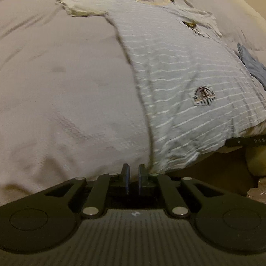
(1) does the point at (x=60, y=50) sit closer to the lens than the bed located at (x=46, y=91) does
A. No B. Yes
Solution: A. No
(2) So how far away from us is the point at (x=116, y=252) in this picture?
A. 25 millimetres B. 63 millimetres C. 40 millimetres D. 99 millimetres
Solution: C. 40 millimetres
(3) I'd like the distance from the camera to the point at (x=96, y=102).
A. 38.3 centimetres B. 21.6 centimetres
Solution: B. 21.6 centimetres
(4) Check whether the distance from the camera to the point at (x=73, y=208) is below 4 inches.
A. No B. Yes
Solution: B. Yes
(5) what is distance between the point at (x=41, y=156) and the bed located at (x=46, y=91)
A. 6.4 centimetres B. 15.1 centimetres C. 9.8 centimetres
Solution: C. 9.8 centimetres
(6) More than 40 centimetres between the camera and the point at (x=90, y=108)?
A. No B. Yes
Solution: A. No
